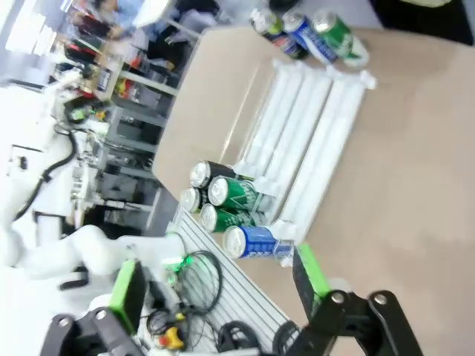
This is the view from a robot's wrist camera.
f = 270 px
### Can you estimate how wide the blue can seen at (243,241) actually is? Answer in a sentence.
The blue can seen at (243,241) is roughly 4.9 cm across.

